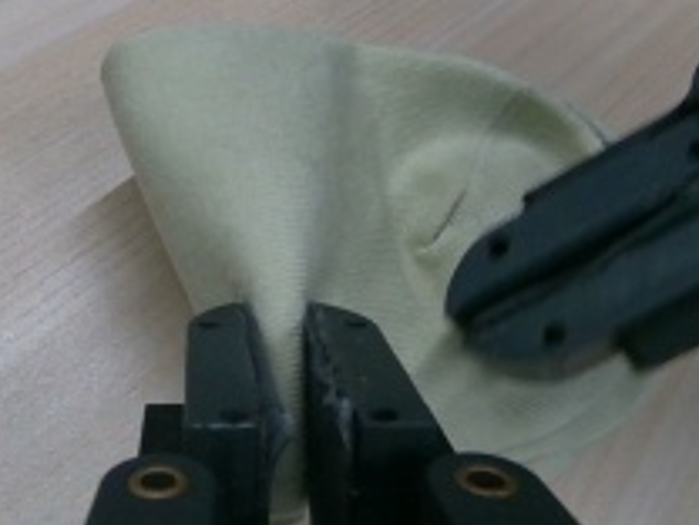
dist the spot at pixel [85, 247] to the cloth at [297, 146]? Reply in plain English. That's roughly 0.053 meters.
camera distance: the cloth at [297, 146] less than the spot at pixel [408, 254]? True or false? True
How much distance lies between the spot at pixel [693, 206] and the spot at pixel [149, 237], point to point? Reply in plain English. Approximately 0.090 meters.
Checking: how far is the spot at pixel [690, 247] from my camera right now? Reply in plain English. It's 0.100 meters away.
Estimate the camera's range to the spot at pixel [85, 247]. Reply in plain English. Estimated at 0.133 meters.
